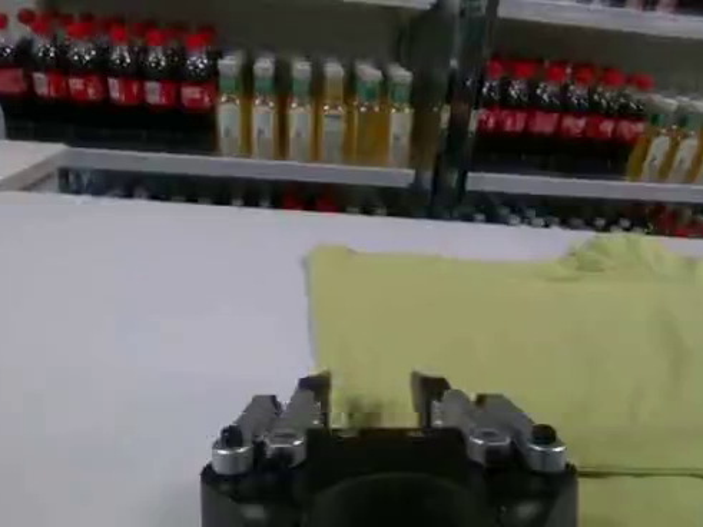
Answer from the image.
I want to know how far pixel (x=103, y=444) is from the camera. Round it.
9 in

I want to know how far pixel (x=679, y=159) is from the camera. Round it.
45 in

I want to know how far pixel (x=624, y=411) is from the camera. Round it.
11 in

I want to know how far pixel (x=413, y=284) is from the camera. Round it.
16 in

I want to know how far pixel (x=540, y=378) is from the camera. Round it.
12 in

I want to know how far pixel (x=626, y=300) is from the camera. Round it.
17 in

